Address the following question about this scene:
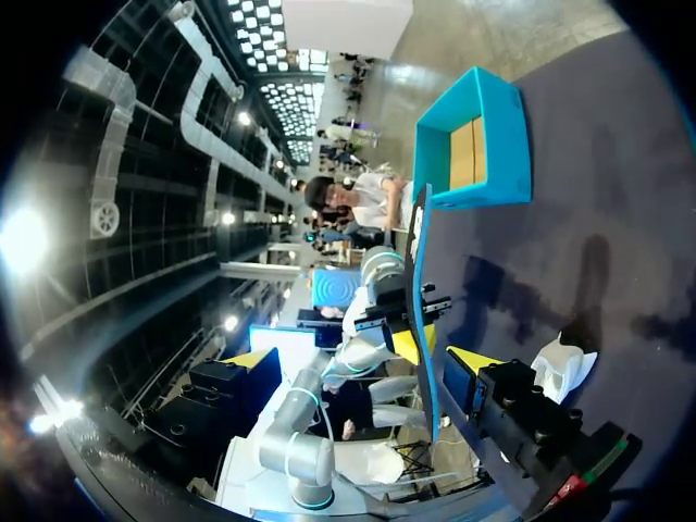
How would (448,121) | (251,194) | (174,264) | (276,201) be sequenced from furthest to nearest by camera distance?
1. (276,201)
2. (251,194)
3. (174,264)
4. (448,121)

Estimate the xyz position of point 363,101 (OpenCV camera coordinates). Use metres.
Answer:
(0.014, -5.176, 5.804)

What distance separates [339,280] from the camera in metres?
3.421

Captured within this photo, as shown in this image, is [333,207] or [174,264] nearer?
[333,207]

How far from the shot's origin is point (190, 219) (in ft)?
14.146

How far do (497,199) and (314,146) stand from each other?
289.26 inches

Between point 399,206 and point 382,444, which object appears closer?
point 399,206

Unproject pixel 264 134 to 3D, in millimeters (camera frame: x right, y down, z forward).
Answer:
(-3327, -4496, 6280)

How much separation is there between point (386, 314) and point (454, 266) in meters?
0.461

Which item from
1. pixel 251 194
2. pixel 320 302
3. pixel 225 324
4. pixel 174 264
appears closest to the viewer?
pixel 320 302

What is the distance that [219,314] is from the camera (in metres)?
5.442

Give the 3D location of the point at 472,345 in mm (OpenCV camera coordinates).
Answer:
(299, 213, 552)

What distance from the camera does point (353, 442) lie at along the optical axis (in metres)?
2.593

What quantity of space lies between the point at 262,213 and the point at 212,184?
217.4 cm

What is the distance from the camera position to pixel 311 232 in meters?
3.657

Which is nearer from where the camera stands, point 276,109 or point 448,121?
point 448,121

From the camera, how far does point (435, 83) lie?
2168 mm

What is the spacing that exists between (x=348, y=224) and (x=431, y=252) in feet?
9.781

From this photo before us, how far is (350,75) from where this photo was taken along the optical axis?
527.9cm

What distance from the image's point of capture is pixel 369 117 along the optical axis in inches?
216.47

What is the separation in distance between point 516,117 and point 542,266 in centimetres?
32.5

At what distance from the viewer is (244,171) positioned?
5.914 meters

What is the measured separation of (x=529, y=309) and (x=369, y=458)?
102.83 inches
